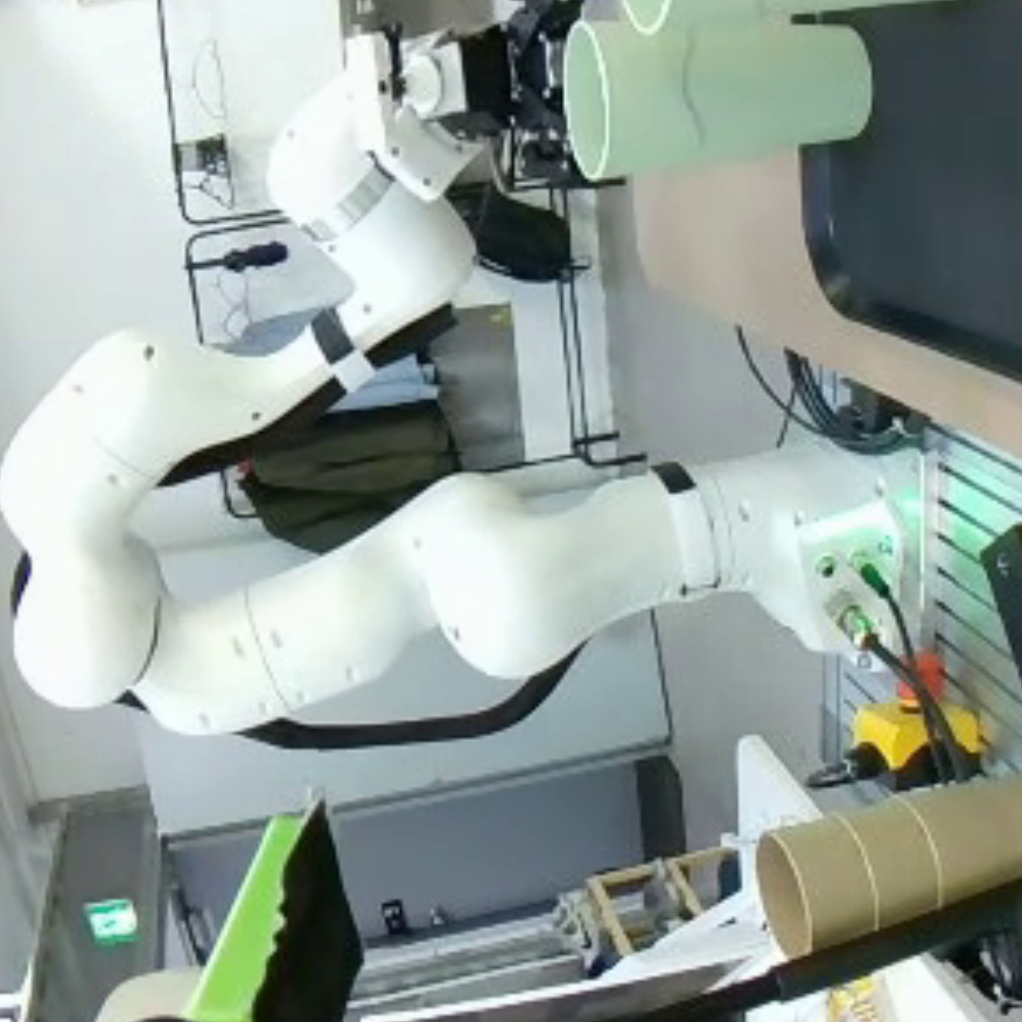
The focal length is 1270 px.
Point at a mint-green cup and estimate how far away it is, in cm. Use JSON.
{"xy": [719, 92], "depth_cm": 64.1}
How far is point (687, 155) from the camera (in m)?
0.662
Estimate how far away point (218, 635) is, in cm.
92.0
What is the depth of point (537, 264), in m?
4.248
